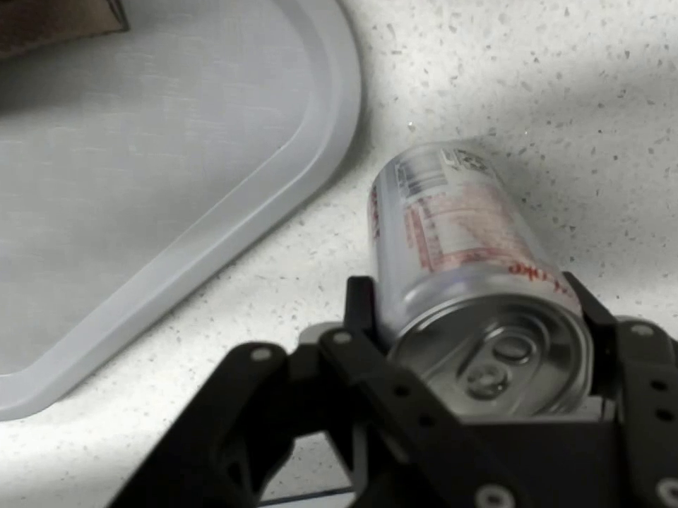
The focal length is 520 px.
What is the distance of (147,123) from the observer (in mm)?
219

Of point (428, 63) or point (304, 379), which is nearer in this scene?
point (304, 379)

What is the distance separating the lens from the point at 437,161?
18.2 cm

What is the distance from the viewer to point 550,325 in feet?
0.432

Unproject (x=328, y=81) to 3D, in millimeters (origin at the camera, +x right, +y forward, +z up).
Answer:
(-4, 201, 67)

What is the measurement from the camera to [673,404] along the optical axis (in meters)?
0.085

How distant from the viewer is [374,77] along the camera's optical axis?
21.0 centimetres

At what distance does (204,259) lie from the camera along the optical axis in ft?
0.781

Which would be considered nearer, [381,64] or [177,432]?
[177,432]

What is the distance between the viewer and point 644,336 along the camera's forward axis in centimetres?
11.7

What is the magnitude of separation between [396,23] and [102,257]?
0.566ft

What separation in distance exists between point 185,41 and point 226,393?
152 mm

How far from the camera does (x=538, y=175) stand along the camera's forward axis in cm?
23.0

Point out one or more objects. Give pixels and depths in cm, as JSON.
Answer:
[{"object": "tray", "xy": [143, 183], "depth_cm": 23.3}, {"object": "silver can", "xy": [467, 239], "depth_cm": 14.0}]

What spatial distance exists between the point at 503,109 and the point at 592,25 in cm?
4.5

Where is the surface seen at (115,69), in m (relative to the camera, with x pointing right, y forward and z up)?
(-0.088, 0.208, 0.073)

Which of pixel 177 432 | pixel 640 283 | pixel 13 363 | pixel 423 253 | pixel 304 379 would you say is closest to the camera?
pixel 177 432

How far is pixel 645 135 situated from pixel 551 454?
18.7 centimetres
